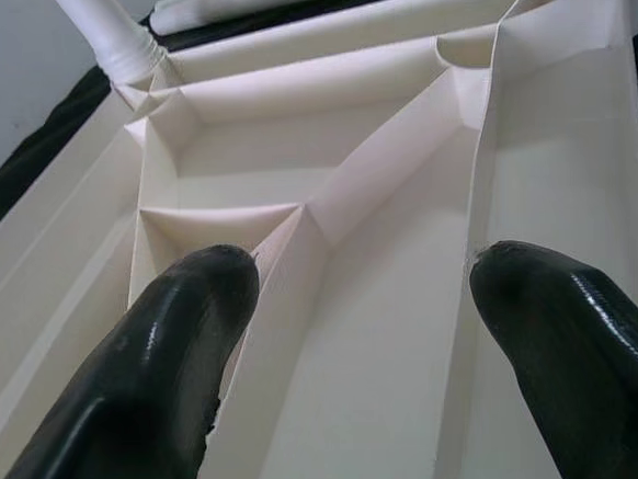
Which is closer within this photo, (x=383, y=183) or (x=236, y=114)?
(x=383, y=183)

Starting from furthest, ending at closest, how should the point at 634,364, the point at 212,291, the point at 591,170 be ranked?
the point at 591,170, the point at 212,291, the point at 634,364

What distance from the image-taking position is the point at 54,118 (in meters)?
0.45

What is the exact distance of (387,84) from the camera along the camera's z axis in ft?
0.73

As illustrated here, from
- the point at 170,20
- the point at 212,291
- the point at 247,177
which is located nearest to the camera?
the point at 212,291

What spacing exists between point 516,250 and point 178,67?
11.80 inches

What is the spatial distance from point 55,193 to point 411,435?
0.26 meters

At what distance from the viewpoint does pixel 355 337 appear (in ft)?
0.49

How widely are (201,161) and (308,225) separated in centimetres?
11.0

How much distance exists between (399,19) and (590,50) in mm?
98

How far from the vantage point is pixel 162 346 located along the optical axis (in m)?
0.06

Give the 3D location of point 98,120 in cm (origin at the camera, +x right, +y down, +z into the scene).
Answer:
(-14.4, -7.8, 29.1)

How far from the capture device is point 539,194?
14.9 cm

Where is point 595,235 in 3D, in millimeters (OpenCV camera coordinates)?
(81, -1, 128)

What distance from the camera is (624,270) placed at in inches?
4.68

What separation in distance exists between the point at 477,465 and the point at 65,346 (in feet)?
0.62

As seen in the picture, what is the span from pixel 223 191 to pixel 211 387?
0.17 meters

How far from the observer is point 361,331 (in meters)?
0.15

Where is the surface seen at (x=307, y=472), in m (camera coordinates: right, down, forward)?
(-0.003, 0.068, 0.130)

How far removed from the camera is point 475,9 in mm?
224

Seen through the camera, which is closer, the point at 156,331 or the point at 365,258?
the point at 156,331

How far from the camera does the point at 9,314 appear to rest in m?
0.23

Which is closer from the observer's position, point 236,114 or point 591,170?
point 591,170
